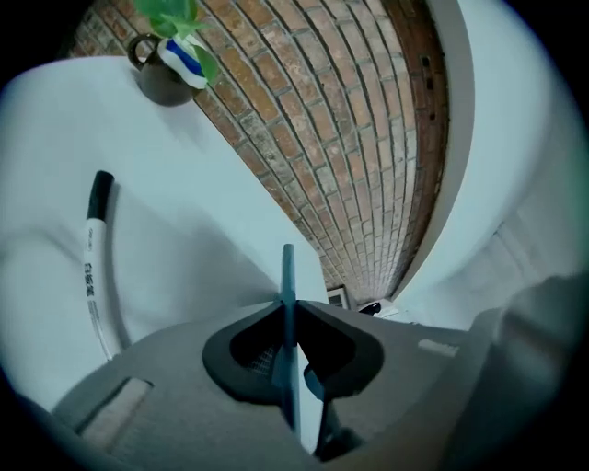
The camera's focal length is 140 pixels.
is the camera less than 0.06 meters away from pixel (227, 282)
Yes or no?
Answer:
No
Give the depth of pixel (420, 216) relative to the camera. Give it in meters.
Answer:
I'd estimate 0.640 meters.
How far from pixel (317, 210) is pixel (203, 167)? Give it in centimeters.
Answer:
Approximately 46.2 centimeters.
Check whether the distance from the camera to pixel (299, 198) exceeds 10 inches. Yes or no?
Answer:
Yes
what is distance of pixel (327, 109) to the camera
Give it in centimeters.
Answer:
The camera is 30.0 centimeters from pixel (327, 109).
